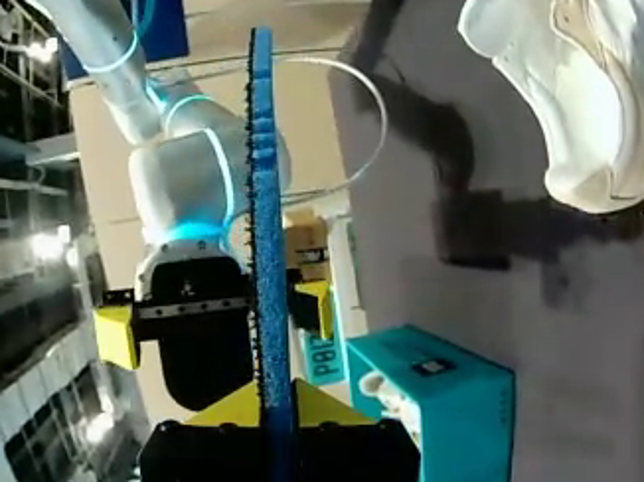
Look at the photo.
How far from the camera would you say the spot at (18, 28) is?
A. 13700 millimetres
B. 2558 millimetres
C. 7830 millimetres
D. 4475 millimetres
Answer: D
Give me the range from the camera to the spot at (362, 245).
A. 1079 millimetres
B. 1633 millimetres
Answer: A
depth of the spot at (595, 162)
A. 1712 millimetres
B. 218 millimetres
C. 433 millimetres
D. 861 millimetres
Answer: B
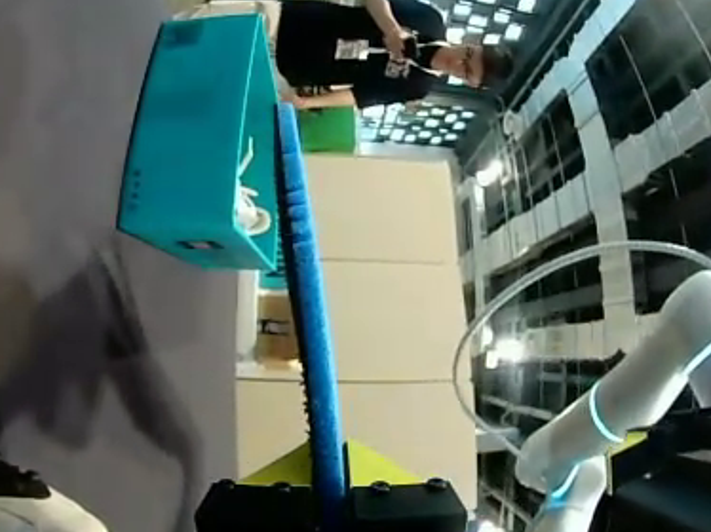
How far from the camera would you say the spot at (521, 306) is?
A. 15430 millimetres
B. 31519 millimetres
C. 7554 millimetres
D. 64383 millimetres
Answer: C
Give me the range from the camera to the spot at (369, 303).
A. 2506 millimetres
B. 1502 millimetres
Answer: A
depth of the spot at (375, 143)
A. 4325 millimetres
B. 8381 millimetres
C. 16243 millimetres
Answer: B
